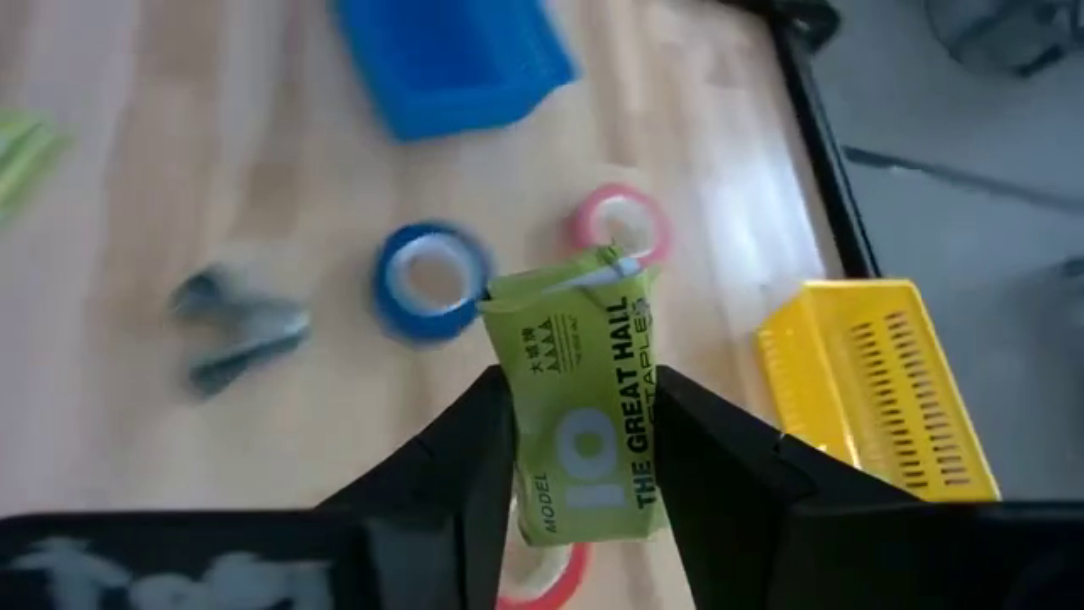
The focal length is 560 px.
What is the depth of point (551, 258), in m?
0.340
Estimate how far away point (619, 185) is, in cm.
35.0
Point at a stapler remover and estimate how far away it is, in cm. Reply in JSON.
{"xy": [237, 331], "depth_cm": 25.6}
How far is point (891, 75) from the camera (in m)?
2.291
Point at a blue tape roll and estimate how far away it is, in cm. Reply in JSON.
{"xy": [431, 278], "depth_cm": 30.6}
